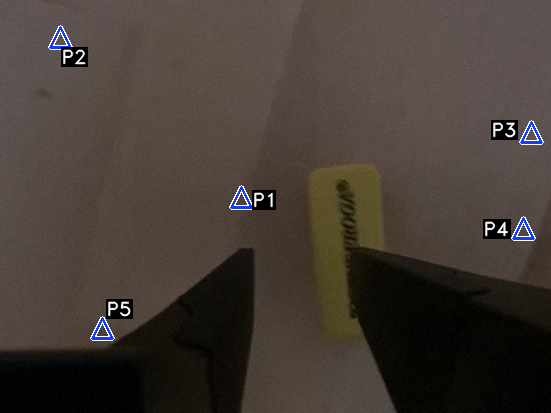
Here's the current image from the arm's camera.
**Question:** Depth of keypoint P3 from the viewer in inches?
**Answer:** 4.8 inches

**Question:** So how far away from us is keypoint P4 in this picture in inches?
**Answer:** 5.0 inches

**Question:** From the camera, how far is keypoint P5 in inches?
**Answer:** 5.2 inches

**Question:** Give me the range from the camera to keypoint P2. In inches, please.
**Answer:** 4.7 inches

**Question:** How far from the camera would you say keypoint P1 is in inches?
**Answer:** 5.0 inches

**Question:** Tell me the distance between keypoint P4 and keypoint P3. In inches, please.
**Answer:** 1.2 inches

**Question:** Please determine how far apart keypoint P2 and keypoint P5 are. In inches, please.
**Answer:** 3.6 inches

